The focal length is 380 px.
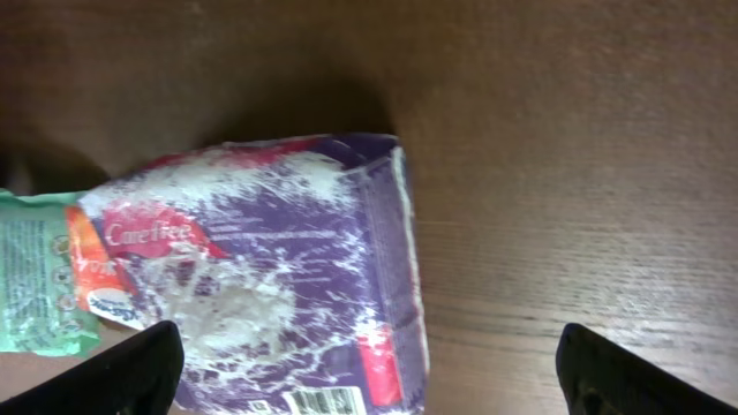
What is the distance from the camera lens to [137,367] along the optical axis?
7.8 centimetres

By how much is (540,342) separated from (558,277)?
0.124 ft

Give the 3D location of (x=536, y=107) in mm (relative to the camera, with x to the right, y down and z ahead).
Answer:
(69, -40, 150)

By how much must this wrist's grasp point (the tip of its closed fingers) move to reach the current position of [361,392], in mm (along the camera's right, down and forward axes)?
(-1, 38, 51)

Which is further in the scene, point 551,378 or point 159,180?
point 551,378

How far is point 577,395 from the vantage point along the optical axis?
0.281 feet

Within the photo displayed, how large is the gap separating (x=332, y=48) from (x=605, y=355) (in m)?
0.144

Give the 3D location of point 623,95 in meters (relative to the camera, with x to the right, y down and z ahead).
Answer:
(0.098, -0.042, 0.141)

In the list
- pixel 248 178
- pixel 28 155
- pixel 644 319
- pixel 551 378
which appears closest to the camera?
pixel 248 178

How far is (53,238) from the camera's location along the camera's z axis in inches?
7.88

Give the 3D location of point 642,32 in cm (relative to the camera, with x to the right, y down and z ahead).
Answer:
(10.0, -6.2, 13.3)

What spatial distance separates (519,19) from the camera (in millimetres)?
141

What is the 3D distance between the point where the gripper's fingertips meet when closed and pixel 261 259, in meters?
0.056

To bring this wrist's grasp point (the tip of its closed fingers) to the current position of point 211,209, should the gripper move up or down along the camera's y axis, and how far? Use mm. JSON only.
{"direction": "up", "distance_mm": 34}

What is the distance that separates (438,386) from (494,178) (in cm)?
12.4

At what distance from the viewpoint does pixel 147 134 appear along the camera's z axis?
0.651ft

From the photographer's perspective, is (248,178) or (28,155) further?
(28,155)

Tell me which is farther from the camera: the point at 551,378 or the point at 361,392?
the point at 551,378

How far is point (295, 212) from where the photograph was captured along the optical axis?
0.408ft

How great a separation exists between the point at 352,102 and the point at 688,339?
0.606 ft

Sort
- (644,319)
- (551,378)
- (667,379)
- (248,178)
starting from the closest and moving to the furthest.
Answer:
1. (667,379)
2. (248,178)
3. (644,319)
4. (551,378)

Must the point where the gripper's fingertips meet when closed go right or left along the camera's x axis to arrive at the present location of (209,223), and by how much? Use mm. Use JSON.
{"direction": "left", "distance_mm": 55}

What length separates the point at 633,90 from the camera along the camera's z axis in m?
0.139

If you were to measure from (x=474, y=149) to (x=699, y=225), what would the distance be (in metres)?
0.094

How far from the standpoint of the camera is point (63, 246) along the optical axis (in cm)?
20.1

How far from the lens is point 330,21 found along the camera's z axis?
6.19 inches

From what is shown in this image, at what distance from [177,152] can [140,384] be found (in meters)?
0.146
